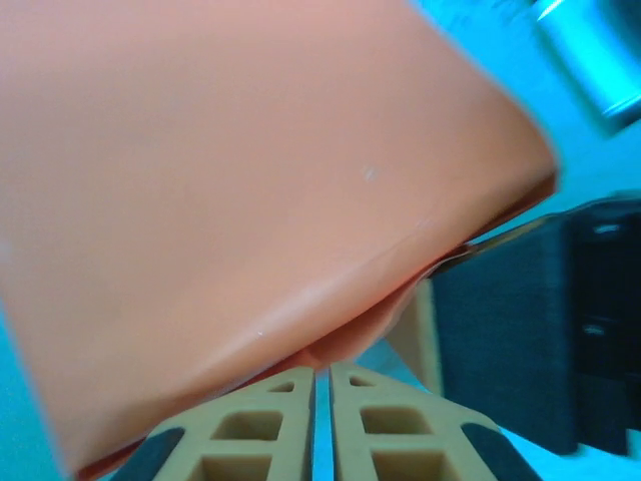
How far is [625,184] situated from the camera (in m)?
0.222

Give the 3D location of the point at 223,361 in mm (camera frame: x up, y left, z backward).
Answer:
(-28, 21, -89)

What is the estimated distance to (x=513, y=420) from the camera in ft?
0.342

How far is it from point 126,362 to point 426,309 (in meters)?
0.080

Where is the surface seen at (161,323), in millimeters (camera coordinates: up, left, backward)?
(-20, 36, -90)

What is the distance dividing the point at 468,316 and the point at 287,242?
5.4 cm

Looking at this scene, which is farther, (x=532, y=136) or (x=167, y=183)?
(x=532, y=136)

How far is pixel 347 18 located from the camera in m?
0.144

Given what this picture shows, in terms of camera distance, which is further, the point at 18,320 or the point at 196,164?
the point at 196,164

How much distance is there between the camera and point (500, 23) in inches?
10.28

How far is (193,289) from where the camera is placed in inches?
3.71

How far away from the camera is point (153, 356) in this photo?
0.087 meters

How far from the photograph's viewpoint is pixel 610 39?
9.4 cm

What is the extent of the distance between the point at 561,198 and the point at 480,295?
14.3 cm

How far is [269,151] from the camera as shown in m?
0.113

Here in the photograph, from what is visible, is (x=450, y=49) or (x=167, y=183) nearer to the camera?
(x=167, y=183)

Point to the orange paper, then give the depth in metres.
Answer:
[250, 169], 0.109 metres

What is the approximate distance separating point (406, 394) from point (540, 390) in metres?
0.048
